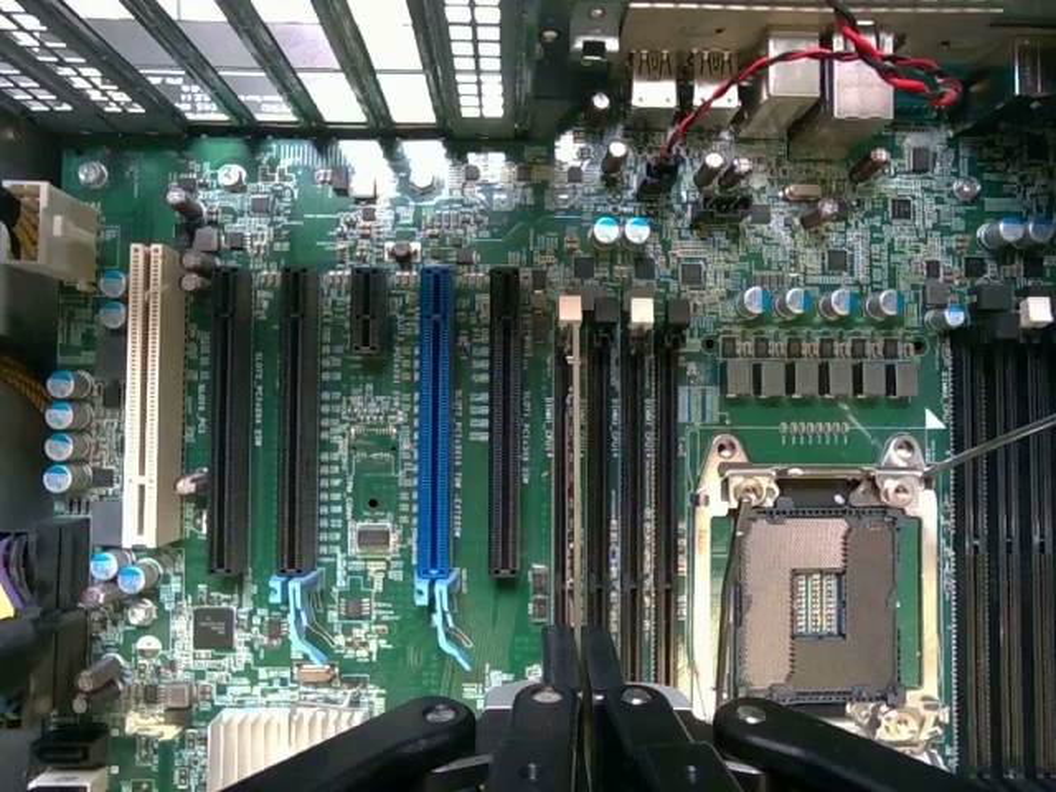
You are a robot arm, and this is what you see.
<question>How wide do my fingers need to spread to hold the bare CPU socket at (817, 603)?</question>
<answer>Roughly 4.8cm</answer>
<question>Looking at this photo, what's the depth of the bare CPU socket at (817, 603)?</question>
<answer>Roughly 19.7cm</answer>
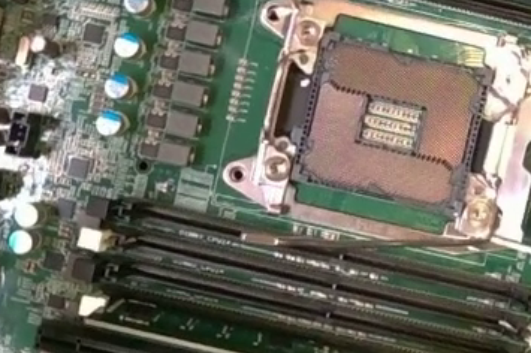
<question>How wide do my fingers need to spread to hold the empty processor socket at (388, 126)?</question>
<answer>Roughly 5.8cm</answer>
<question>Looking at this photo, what's the depth of the empty processor socket at (388, 126)?</question>
<answer>Roughly 20.3cm</answer>
